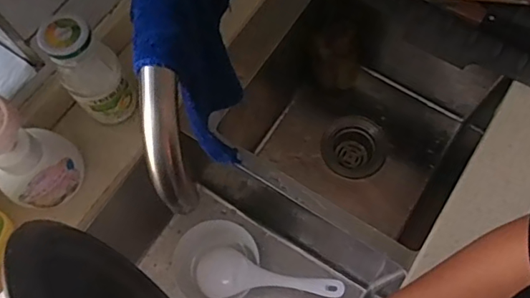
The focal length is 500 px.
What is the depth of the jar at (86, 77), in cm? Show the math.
Edge pixels: (50, 19), (127, 120)
True span ≈ 13.9 cm
Span in pixels = √((127 - 50)² + (120 - 19)²) = 127 px
Depth = focal length × true span / span in pixels = 500 × 13.9 / 127 = 54.7 cm
